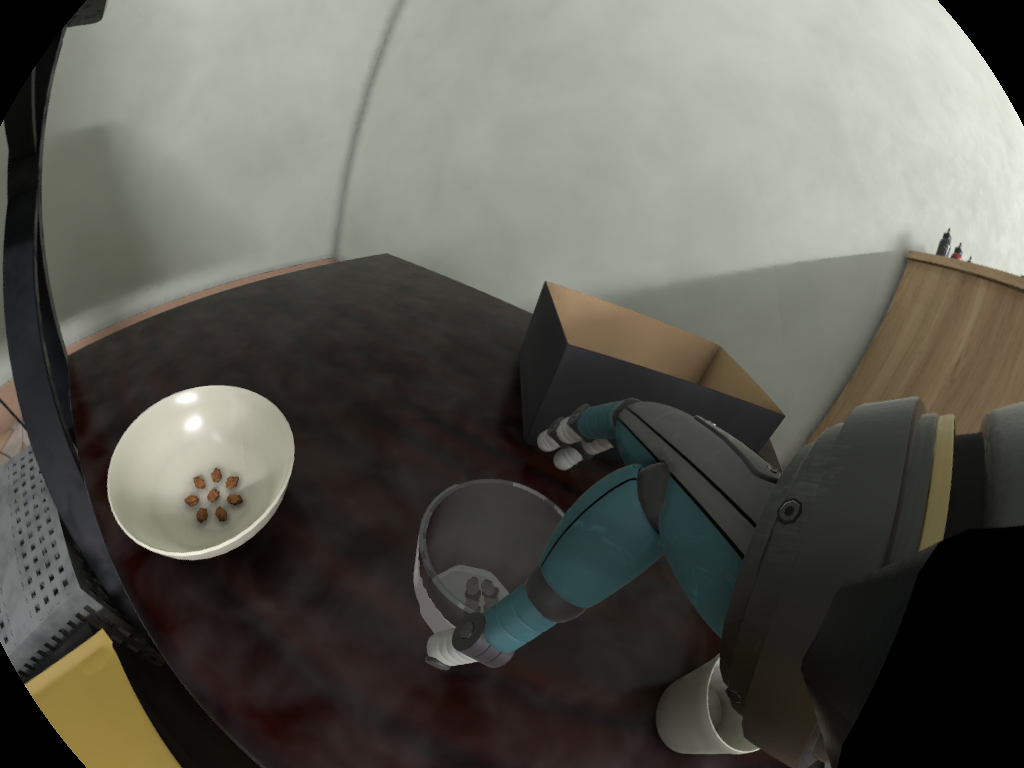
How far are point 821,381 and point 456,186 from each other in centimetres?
105.2

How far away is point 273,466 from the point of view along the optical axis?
199 mm

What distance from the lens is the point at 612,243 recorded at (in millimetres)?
712

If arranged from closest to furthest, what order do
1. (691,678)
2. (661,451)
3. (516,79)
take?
(661,451) → (691,678) → (516,79)

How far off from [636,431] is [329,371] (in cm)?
34.2

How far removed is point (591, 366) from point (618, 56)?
30.45 inches

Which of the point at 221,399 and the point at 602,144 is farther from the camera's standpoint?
the point at 602,144

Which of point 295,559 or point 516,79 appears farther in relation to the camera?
point 516,79

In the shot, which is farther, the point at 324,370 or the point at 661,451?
the point at 324,370

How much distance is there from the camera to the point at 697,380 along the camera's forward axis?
53.0 centimetres

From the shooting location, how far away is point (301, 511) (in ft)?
0.672

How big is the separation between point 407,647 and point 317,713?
0.234 ft

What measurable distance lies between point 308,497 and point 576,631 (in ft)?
0.705

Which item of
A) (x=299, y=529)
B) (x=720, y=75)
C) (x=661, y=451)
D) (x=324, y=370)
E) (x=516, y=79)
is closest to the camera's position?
(x=661, y=451)

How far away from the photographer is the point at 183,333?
29.7 centimetres

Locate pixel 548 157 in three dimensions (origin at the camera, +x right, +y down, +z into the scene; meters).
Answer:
(0.085, -0.526, 0.681)

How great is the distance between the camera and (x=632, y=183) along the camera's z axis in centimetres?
63.6

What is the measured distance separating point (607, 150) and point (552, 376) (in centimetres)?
62.8

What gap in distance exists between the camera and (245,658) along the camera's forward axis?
108 mm

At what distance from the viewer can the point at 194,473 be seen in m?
0.176

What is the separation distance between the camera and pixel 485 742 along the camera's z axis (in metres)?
0.117

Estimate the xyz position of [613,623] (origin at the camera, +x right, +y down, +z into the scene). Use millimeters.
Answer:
(74, 174, 202)

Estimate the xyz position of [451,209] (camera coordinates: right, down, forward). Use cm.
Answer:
(-16.1, -46.4, 82.9)
